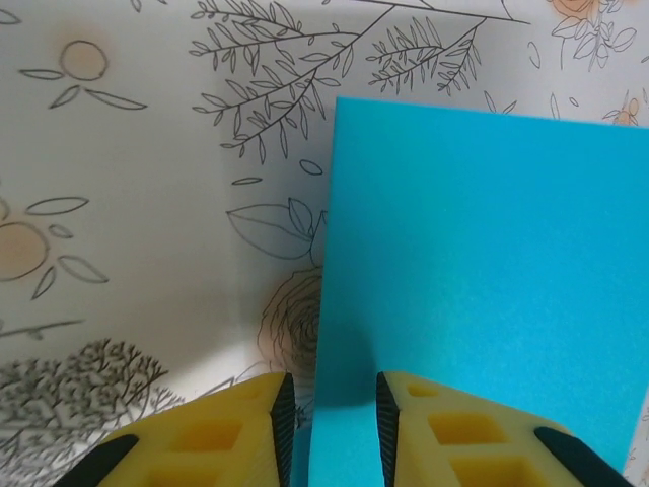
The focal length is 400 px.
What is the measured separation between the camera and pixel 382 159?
9.1cm

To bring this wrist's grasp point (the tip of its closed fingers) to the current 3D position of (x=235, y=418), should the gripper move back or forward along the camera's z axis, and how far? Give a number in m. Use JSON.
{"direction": "back", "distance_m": 0.024}

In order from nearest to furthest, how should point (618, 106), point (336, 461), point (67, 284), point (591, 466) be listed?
point (591, 466) < point (67, 284) < point (336, 461) < point (618, 106)

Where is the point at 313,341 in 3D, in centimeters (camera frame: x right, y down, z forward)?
(-0.4, 2.9, 12.0)

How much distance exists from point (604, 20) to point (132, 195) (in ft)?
0.663

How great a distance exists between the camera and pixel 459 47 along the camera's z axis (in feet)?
0.432

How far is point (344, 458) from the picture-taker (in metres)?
0.107

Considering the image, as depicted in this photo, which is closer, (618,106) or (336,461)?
(336,461)

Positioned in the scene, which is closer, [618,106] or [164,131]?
[164,131]

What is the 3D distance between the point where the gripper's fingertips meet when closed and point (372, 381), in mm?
13

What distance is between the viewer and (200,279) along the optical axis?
0.100m

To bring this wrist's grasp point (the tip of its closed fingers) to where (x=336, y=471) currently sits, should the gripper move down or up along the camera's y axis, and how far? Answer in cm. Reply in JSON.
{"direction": "down", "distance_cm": 2.8}

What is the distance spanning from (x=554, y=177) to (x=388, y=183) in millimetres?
42

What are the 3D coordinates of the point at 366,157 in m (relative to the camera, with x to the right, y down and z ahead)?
(0.009, -0.020, 0.091)

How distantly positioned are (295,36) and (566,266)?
0.093 metres

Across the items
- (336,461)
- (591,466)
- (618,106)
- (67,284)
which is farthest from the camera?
(618,106)

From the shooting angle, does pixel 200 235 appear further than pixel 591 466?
Yes

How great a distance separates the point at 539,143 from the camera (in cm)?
9.5

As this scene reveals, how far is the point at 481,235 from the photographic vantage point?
98 mm

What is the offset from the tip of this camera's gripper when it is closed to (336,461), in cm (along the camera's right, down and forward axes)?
(0.0, 2.5, 1.4)

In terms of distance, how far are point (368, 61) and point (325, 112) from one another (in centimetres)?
2.1

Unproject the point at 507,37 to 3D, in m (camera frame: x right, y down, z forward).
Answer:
(0.065, -0.075, 0.142)

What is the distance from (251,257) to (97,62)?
0.056m

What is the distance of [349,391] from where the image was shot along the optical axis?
10.3 centimetres

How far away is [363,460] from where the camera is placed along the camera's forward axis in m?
0.108

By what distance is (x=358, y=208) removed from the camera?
3.66 inches

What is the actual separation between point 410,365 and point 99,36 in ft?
0.344
